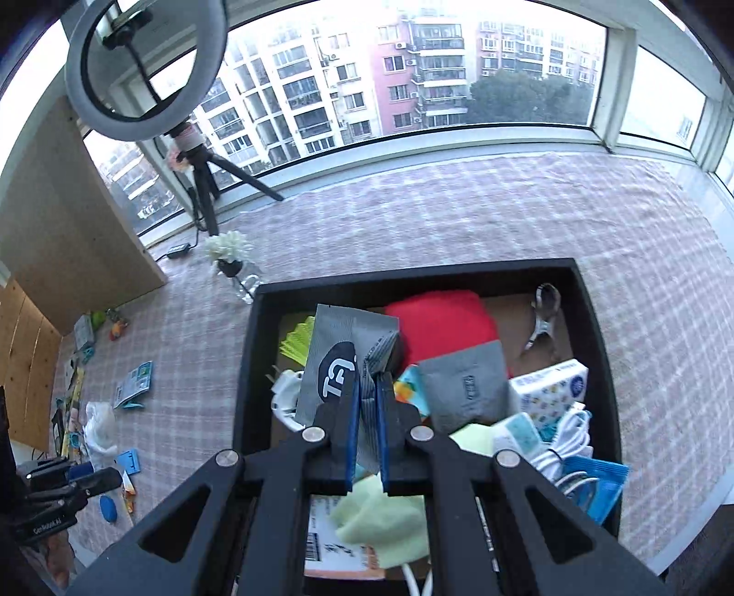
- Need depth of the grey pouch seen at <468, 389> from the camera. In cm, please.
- about 20.4 centimeters
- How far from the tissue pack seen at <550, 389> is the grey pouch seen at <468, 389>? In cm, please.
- about 7.0 centimeters
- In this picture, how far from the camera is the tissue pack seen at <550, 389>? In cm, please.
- about 18.4 centimeters
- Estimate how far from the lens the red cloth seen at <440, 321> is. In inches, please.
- about 9.5 inches
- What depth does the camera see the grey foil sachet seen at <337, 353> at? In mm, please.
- about 152 millimeters
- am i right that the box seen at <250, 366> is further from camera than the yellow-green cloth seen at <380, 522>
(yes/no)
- yes
